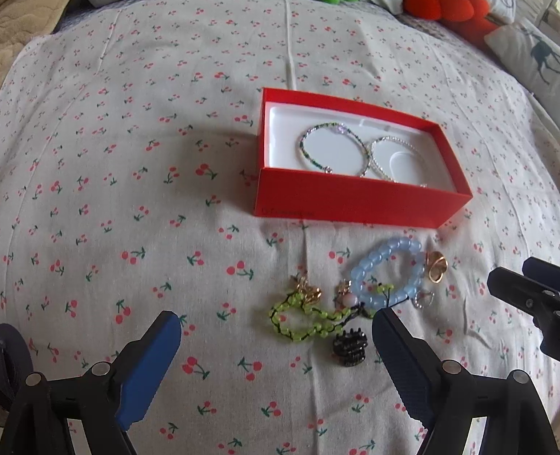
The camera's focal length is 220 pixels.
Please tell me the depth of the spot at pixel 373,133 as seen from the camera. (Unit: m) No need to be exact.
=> Depth: 0.23 meters.
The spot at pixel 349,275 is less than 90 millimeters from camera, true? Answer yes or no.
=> No
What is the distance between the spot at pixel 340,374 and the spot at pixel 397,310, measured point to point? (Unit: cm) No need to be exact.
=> Roughly 7 centimeters in a straight line.
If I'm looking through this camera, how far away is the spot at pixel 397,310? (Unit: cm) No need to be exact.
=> Maybe 19 centimeters.
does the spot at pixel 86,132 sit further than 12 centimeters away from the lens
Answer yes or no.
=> Yes
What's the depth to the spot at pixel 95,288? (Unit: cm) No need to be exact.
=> 16 centimeters.
